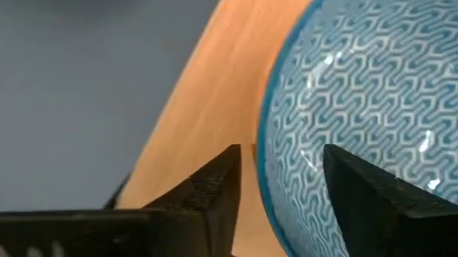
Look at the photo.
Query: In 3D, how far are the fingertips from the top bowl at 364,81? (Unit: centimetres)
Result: 5.0
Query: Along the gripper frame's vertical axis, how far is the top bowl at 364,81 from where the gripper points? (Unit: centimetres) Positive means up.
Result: 2.7
